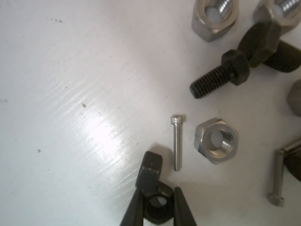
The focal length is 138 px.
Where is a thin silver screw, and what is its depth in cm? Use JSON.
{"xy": [177, 142], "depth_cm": 9.1}
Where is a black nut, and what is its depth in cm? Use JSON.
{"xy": [158, 207], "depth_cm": 9.3}
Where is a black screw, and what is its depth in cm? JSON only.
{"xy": [218, 74], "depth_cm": 8.1}
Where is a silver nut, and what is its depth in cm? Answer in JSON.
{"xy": [216, 140], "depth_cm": 9.4}
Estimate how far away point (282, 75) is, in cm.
9.1
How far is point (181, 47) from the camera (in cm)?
9.0
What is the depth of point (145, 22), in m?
0.089
